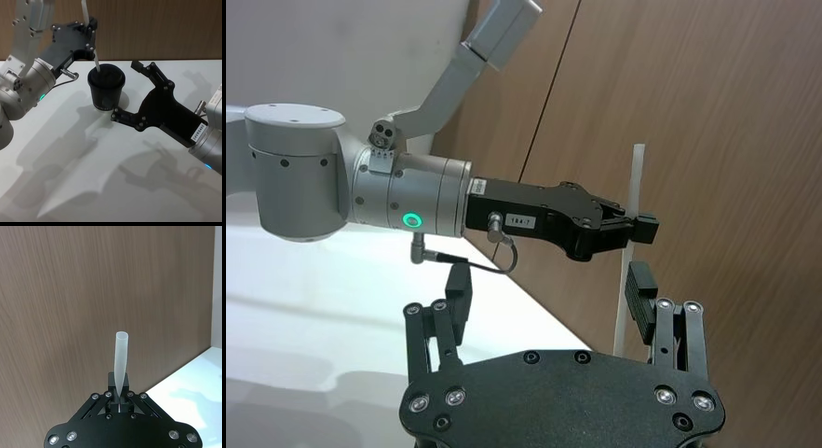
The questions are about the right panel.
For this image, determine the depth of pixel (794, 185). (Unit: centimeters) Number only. 39.5
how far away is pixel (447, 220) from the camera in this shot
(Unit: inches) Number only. 10.2
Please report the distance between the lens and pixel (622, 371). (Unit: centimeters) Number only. 11.5
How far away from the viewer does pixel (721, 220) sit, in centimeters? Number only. 45.5
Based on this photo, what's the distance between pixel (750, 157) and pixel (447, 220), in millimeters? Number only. 375
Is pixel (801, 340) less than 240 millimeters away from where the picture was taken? No.
